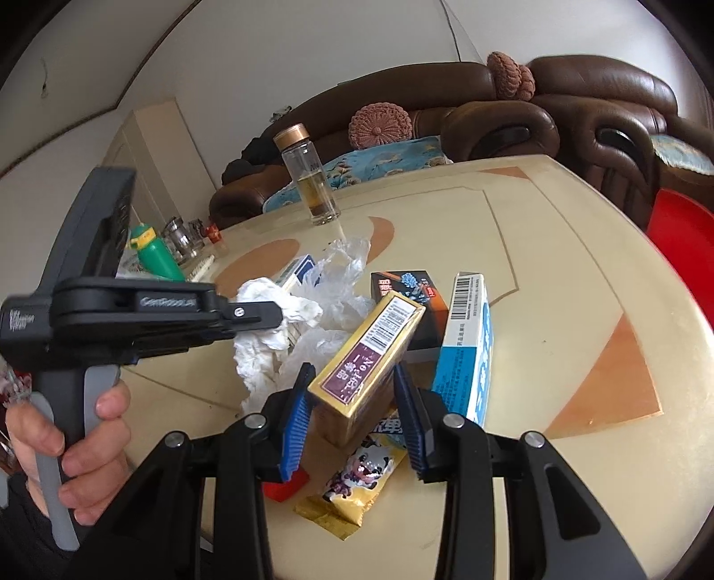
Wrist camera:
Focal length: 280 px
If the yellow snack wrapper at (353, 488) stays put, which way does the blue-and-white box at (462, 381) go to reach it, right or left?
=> left
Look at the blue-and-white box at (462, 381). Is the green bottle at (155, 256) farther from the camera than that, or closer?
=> farther
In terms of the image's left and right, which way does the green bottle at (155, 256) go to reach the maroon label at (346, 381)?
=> right
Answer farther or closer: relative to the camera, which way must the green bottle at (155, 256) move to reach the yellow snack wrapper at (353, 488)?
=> closer
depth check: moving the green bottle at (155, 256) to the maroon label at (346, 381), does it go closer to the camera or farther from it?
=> closer
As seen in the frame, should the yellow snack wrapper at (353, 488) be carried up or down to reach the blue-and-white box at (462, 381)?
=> up
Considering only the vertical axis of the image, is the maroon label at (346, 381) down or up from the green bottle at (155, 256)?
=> down
